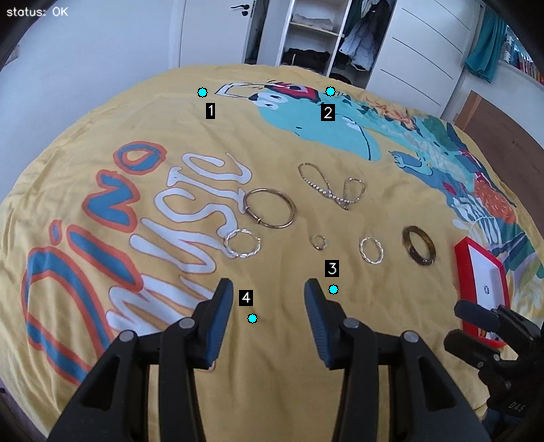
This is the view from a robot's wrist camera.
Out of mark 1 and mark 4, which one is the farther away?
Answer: mark 1
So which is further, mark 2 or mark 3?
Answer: mark 2
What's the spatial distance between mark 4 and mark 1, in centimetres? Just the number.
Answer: 58.4
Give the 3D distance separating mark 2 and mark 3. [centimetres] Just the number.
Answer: 79.9
